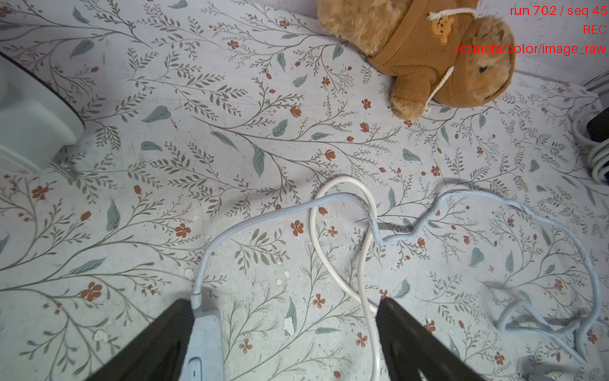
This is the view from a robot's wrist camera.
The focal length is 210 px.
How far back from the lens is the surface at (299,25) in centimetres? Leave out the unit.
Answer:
33.1
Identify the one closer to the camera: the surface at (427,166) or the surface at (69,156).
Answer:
surface at (69,156)
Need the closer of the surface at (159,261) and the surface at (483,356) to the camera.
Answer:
surface at (159,261)
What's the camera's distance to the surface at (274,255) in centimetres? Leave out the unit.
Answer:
23.7
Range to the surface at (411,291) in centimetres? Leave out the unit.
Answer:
25.6
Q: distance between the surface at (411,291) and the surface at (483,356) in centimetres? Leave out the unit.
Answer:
11.0
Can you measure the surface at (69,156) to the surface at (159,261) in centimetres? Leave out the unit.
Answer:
14.0
